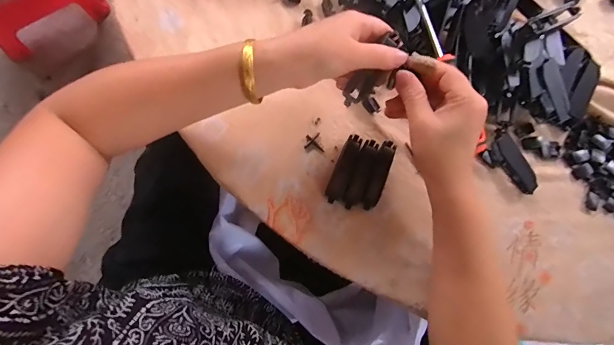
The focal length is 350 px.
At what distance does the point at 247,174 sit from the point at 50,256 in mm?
180

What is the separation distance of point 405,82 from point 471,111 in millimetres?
59

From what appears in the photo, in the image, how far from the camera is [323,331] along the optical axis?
52.1 cm

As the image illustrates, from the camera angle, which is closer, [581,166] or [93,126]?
[93,126]

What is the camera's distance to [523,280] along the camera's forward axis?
360 millimetres

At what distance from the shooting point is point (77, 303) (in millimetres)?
287

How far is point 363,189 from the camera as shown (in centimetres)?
36.3

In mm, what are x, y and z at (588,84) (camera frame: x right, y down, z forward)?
(304, -95, 376)

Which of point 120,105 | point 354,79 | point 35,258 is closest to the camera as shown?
point 35,258

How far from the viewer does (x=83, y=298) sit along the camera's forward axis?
0.297 m

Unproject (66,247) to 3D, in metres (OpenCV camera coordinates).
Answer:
(-0.188, 0.059, 0.272)

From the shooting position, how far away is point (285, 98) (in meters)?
0.385

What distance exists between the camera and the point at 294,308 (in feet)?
1.782

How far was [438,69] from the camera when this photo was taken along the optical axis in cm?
29.9

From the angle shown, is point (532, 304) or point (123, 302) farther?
point (532, 304)

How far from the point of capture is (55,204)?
0.263m

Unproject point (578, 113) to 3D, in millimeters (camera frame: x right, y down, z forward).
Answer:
(293, -63, 376)

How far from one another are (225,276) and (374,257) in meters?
0.239

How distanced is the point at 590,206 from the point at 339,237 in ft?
0.894

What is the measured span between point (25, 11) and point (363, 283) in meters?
1.330

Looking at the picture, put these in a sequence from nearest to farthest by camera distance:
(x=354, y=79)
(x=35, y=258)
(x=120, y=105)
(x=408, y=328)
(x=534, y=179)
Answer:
(x=35, y=258) < (x=120, y=105) < (x=354, y=79) < (x=534, y=179) < (x=408, y=328)

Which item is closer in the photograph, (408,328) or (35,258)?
(35,258)

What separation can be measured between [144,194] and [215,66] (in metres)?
0.290
